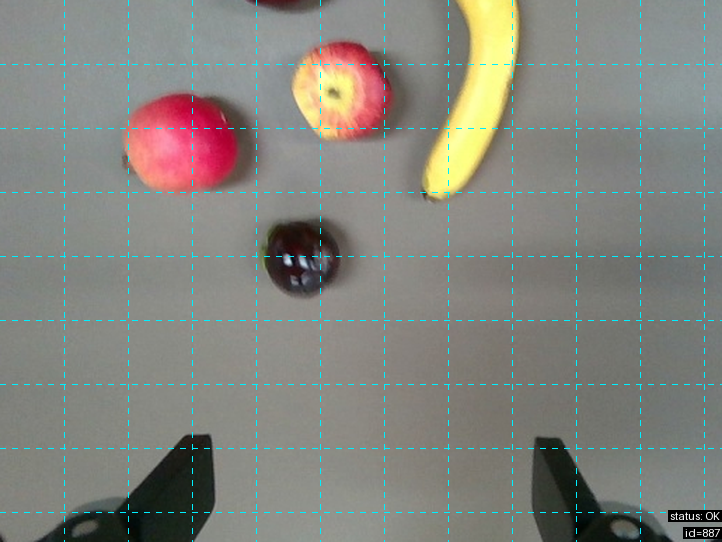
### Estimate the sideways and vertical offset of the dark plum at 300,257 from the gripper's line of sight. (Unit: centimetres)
Left 7.2cm, up 4.1cm

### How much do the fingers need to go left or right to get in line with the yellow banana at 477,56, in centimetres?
Right 6.0cm

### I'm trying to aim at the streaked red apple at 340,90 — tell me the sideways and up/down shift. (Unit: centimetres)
Left 3.6cm, up 16.0cm

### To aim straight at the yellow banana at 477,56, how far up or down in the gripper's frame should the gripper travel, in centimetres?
Up 18.7cm

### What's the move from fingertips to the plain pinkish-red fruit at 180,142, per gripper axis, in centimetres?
Left 15.2cm, up 12.6cm, forward 23.3cm

